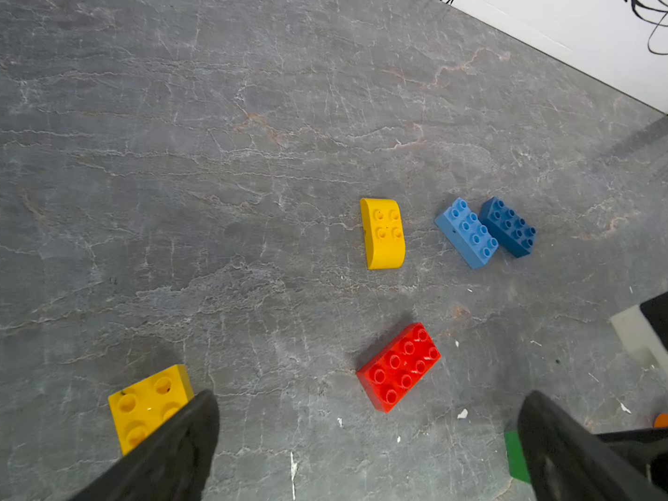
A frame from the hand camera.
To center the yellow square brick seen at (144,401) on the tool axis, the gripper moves 118 mm to the left and 62 mm down.
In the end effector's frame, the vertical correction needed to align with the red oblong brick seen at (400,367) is 115 mm down.
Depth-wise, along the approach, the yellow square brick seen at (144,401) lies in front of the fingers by 44 mm.
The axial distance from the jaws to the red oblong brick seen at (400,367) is 108 mm.
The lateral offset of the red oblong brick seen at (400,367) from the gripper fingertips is 22 mm to the right.
